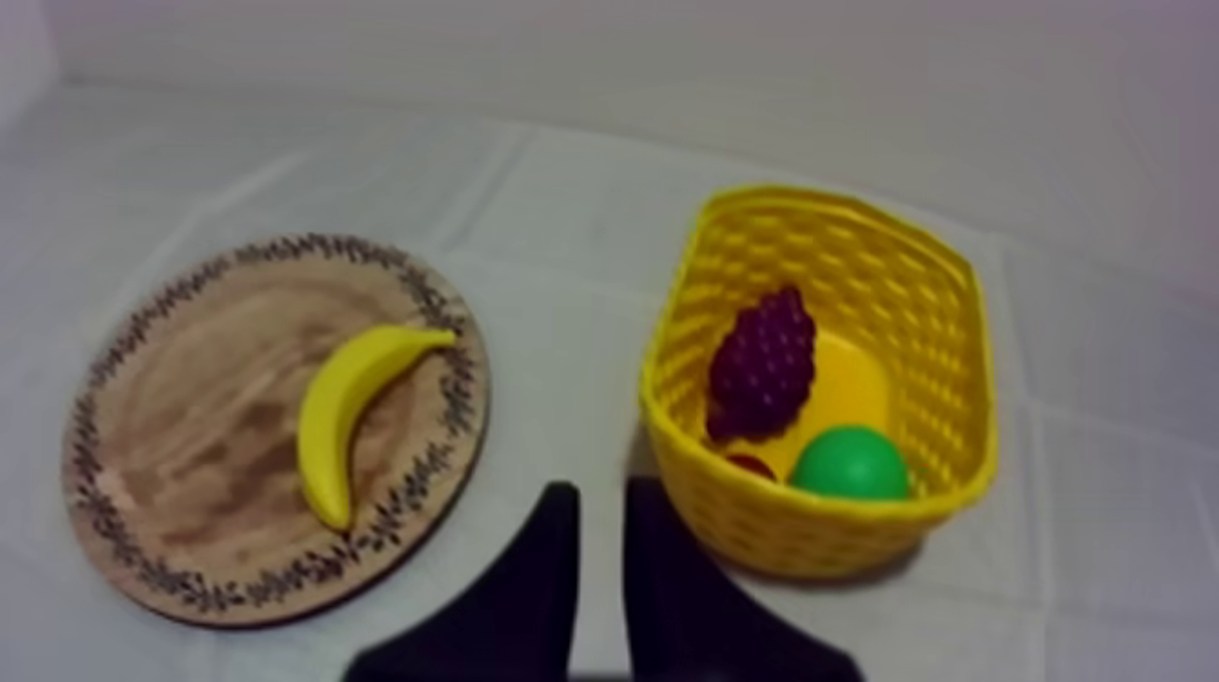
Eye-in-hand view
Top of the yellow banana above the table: 4 cm.
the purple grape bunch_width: 6 cm.
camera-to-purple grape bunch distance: 39 cm.
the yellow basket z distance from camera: 45 cm.
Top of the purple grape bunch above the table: 5 cm.
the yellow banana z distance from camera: 37 cm.
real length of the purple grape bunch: 9 cm.
